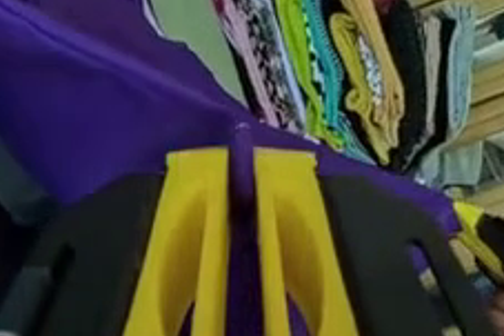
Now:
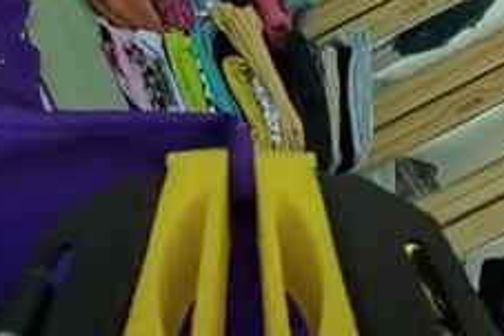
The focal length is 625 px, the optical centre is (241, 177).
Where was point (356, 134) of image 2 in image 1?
[451, 108]
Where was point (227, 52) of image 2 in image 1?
[335, 8]
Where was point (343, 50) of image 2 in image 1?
[446, 22]
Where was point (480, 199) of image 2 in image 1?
out of view
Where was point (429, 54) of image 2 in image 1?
out of view
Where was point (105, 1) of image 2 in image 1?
out of view
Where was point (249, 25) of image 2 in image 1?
out of view
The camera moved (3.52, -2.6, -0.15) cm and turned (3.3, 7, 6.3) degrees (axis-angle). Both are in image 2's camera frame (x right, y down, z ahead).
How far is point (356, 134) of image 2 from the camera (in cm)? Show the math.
Match in image 1: (451, 108)
Lens distortion: too large to triangulate
Depth ≈ 183.0 cm
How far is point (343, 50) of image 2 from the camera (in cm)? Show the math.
Match in image 1: (446, 22)
Lens distortion: too large to triangulate
Depth ≈ 196.6 cm
